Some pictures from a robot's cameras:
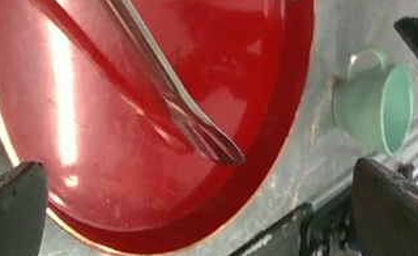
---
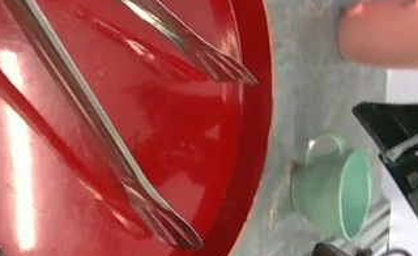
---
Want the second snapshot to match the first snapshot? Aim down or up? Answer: down
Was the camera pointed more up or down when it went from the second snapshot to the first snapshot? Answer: down
